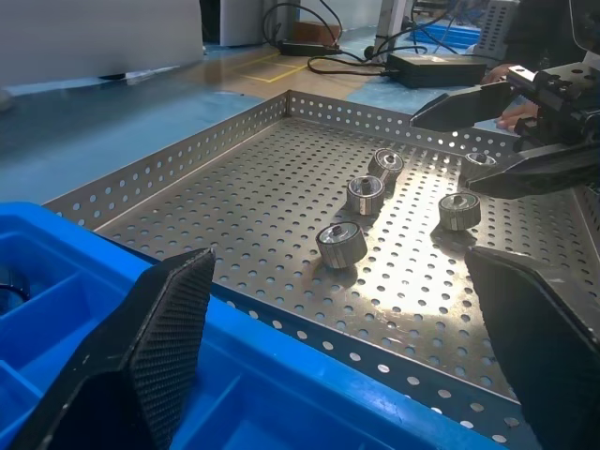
Input: farther from camera: the spot at <157, 198> or the spot at <290, 113>?
[A] the spot at <290, 113> [B] the spot at <157, 198>
Output: [A] the spot at <290, 113>
Input: Checking: how far is the spot at <435, 307> from the spot at <290, 113>?
[A] 40.3 centimeters [B] 27.1 centimeters [C] 59.9 centimeters [D] 89.1 centimeters
Output: [A] 40.3 centimeters
Input: Please report the distance between the lens and the spot at <358, 393>.
[A] 13.1 centimeters [B] 8.4 centimeters [C] 20.5 centimeters [D] 5.4 centimeters
Output: [A] 13.1 centimeters
Input: If I drew a straight line from the spot at <358, 393> to the spot at <271, 69>, how long would it be?
[A] 156.4 centimeters [B] 313.5 centimeters [C] 78.1 centimeters
Output: [C] 78.1 centimeters
Input: Along the viewing direction, how far away is the spot at <271, 69>?
[A] 45.5 centimeters [B] 79.5 centimeters [C] 26.1 centimeters [D] 14.9 centimeters
Output: [B] 79.5 centimeters
Input: Depth ordering question: the spot at <435, 307> in front of the spot at <278, 42> relative to the camera?
[A] Yes [B] No
Output: [A] Yes
